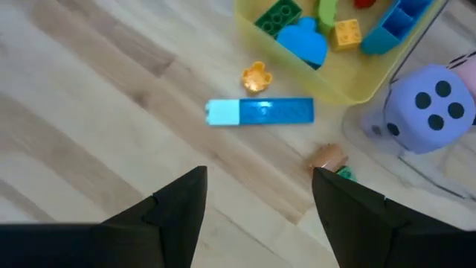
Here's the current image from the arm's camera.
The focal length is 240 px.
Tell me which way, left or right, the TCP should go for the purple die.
right
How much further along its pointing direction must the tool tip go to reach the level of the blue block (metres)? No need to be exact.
approximately 0.20 m
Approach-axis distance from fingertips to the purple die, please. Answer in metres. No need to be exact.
approximately 0.14 m
